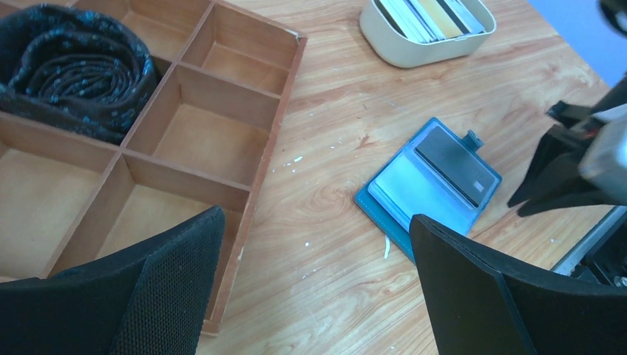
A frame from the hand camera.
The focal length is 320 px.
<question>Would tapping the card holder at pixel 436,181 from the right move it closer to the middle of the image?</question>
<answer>yes</answer>
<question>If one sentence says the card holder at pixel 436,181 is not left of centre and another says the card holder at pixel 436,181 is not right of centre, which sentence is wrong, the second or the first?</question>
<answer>the second</answer>
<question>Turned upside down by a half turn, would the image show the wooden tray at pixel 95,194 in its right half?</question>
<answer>yes</answer>
